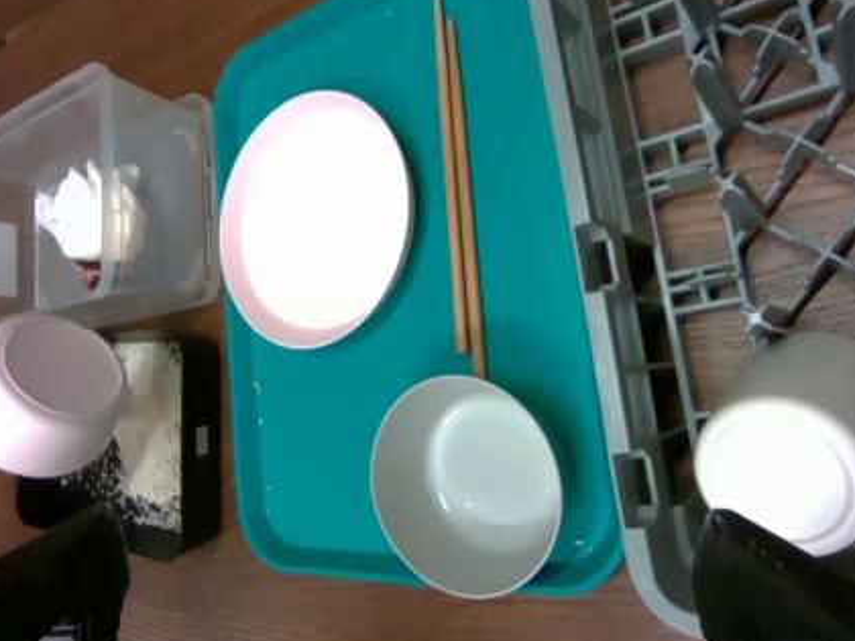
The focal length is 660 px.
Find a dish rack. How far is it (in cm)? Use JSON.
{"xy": [831, 200], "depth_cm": 30.5}
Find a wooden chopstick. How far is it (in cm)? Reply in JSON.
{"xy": [442, 49], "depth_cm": 43.3}
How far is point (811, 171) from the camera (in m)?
0.311
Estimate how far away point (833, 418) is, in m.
0.215
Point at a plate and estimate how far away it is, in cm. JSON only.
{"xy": [316, 216], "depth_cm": 49.3}
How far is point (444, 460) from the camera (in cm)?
41.4
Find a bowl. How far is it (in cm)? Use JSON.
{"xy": [465, 467], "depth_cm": 40.7}
